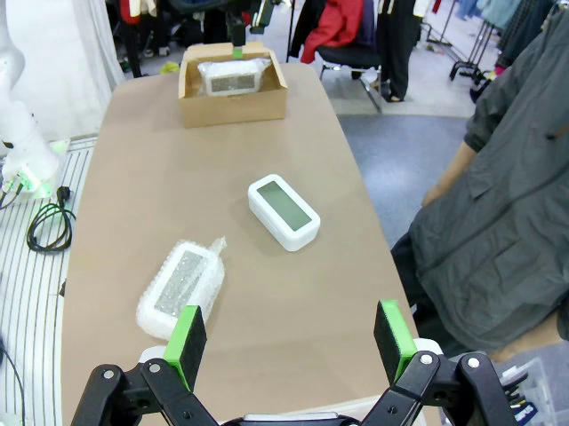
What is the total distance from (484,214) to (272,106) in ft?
1.66

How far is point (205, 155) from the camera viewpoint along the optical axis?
0.67 metres

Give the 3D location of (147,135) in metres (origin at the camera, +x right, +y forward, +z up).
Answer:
(-0.323, 0.702, 0.202)

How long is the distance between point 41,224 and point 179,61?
2238 mm

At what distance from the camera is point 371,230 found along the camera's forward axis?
23.29 inches

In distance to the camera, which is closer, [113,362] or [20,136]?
[113,362]

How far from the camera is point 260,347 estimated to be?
0.46m

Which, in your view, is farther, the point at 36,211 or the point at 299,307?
the point at 36,211

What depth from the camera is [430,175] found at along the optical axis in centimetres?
195.9

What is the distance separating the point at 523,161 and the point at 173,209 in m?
0.62

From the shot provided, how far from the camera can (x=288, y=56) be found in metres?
2.30

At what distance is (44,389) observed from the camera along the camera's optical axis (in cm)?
48.2

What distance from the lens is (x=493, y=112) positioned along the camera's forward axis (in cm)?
51.1

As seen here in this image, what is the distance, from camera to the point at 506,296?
463 mm

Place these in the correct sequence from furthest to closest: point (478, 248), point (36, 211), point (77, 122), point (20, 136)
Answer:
point (77, 122)
point (36, 211)
point (20, 136)
point (478, 248)

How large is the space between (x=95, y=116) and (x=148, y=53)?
112.2 centimetres

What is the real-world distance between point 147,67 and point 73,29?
1.21 metres

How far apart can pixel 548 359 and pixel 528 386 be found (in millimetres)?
282

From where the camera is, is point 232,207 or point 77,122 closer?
point 232,207

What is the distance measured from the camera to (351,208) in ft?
2.03

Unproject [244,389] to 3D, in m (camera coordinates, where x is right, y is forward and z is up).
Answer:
(-0.057, 0.426, -0.245)

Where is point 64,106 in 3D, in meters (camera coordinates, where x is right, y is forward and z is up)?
(-1.350, 1.584, 0.700)

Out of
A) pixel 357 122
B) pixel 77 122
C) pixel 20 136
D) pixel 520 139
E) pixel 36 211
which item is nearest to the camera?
pixel 520 139
